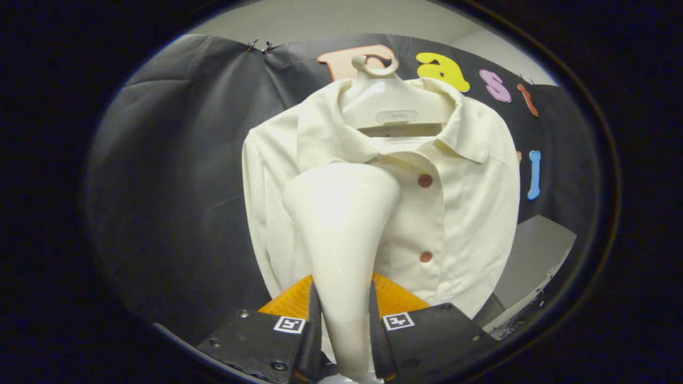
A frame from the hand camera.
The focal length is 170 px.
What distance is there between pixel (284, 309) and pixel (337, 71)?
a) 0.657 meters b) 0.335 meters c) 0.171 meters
a) 0.657 meters

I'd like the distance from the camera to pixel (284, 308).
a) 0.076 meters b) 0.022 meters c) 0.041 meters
a) 0.076 meters

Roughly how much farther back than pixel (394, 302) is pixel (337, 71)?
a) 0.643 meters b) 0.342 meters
b) 0.342 meters

